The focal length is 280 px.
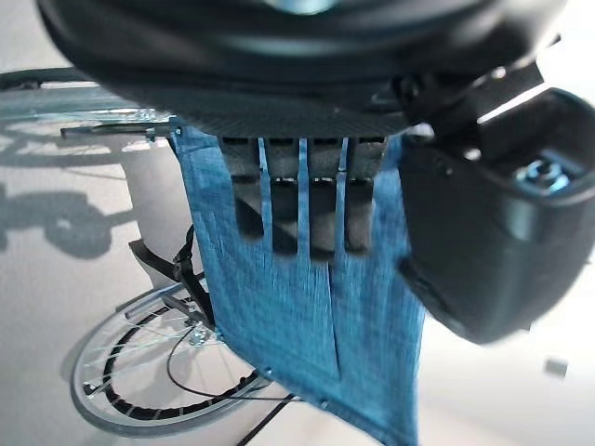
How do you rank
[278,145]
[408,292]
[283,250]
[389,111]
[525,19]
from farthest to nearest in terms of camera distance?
[408,292], [283,250], [278,145], [389,111], [525,19]

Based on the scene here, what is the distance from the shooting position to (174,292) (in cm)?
78.9

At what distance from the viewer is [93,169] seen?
692mm

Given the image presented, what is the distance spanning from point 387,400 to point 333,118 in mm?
414

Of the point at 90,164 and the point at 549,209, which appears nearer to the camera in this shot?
the point at 549,209

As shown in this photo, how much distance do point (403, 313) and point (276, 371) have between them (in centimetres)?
32.0

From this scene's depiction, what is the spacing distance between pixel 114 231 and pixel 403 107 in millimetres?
886

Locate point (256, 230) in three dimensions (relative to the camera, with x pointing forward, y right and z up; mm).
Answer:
(140, -28, 1)

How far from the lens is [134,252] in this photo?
80.4cm

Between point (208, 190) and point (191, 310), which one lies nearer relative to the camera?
point (208, 190)

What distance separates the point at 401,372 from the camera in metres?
0.34

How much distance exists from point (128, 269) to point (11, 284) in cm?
24.1

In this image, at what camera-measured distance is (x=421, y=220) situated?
0.255 feet

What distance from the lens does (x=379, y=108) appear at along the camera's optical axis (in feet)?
0.20

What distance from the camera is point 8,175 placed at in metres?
0.56

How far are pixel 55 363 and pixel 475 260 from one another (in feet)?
3.14

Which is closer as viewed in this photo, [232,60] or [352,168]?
[232,60]

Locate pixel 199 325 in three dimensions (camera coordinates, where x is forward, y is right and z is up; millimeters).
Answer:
(733, -296, -245)

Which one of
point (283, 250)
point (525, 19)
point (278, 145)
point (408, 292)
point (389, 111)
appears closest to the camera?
point (525, 19)

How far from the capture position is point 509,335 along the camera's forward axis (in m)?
0.08

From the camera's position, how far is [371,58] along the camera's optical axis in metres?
0.05

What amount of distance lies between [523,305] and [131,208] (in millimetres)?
909

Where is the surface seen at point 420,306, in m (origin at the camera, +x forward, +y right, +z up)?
(0.298, 0.116, -0.079)
